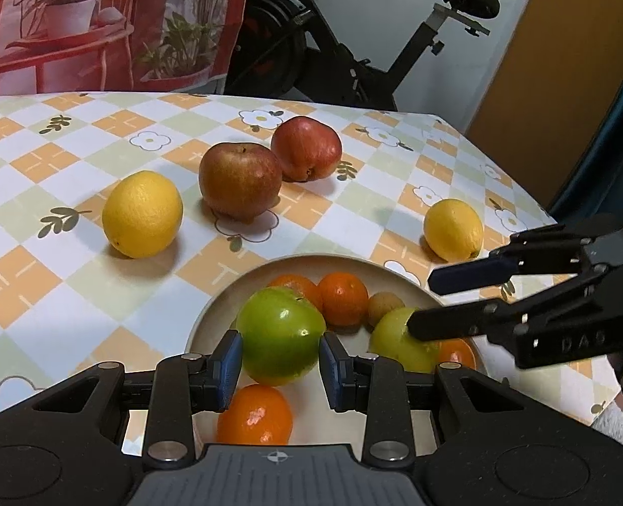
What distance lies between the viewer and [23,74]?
1.869ft

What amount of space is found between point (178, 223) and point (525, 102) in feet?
3.03

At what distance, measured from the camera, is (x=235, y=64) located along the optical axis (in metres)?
1.36

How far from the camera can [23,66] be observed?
55.8 cm

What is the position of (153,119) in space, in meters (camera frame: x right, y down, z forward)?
(-0.182, -0.157, 0.393)

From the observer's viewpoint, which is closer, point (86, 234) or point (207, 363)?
point (207, 363)

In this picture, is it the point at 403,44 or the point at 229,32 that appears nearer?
the point at 229,32

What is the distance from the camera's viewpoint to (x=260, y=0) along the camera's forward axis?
3.849 feet

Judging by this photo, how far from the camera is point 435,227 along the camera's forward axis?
332 mm

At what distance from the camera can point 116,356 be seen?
0.19 m

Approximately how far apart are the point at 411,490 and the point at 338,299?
0.19 meters

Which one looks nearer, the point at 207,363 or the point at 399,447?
the point at 399,447

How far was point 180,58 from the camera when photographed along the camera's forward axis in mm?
1030

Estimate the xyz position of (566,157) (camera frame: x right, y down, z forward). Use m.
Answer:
(0.686, -0.249, 0.815)

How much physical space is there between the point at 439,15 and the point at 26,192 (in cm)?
124.7

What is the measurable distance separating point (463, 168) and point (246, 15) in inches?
44.53

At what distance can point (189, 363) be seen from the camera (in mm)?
106
